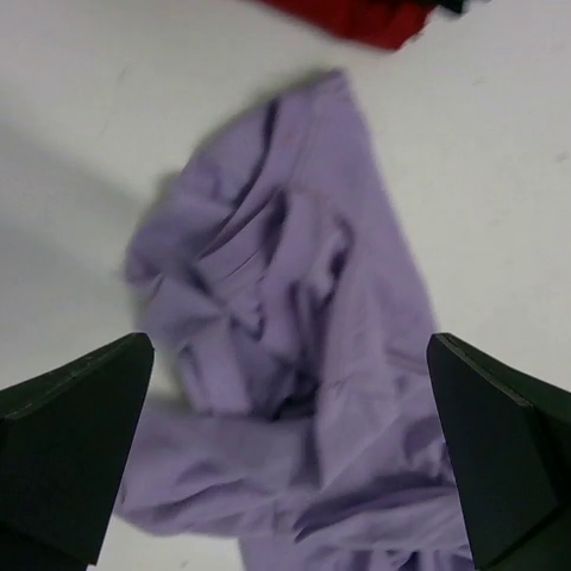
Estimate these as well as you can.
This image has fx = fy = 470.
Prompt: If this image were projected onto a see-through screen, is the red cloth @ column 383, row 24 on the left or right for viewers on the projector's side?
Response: Right

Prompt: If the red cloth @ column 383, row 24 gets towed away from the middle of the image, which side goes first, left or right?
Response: Right

